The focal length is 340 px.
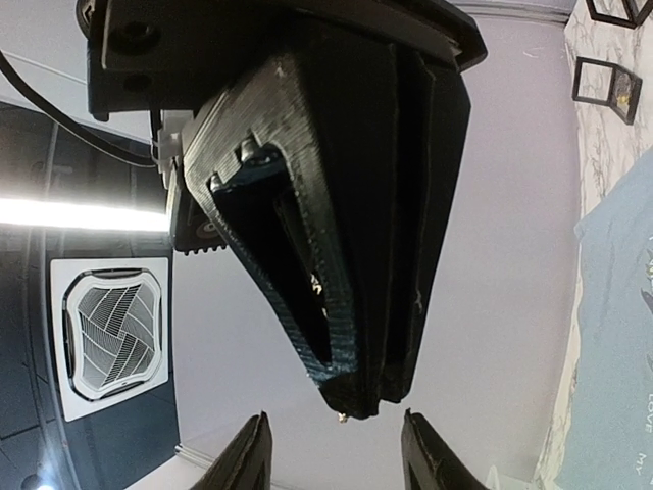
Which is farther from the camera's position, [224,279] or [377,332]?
[224,279]

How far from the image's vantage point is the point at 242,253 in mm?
84

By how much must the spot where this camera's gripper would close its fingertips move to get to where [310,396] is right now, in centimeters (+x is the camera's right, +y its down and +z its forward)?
(-5.2, 28.0, 65.3)

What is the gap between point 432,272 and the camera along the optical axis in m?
0.073

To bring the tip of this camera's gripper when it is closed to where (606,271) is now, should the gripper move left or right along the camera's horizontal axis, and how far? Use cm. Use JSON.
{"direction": "right", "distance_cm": 41.9}

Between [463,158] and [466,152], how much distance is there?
1.4 cm

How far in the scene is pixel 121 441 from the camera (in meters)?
1.881

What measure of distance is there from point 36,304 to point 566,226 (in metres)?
2.381

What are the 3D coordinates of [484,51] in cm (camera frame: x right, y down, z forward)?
(4.6, -6.1, 8.6)

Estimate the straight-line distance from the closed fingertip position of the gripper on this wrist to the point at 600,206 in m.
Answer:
0.576

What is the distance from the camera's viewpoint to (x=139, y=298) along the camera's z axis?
5.041 feet

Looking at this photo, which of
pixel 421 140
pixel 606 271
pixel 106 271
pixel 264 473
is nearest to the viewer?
pixel 421 140

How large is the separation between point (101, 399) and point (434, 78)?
1.919m

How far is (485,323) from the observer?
2.047 feet

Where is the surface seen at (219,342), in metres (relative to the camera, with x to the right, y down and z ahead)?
(-0.288, 0.230, 0.824)

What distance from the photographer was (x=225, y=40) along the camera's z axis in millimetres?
43

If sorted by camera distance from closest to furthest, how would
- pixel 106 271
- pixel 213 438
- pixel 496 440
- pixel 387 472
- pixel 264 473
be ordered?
pixel 264 473 < pixel 496 440 < pixel 387 472 < pixel 213 438 < pixel 106 271

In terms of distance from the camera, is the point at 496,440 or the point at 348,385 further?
the point at 496,440

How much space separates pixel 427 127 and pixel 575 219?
2.230 ft

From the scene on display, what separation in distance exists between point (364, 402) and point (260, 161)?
5.6 cm

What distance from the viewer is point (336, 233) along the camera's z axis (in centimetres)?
5.5

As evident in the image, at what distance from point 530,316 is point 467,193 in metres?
0.274

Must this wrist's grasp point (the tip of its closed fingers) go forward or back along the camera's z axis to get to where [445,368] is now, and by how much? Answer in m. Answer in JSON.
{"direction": "forward", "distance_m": 0.556}

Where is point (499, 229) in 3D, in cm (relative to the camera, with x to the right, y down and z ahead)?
(32.3, -4.4, 61.5)

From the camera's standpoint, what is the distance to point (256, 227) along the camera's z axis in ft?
0.283

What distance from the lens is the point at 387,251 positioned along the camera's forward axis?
6.0cm
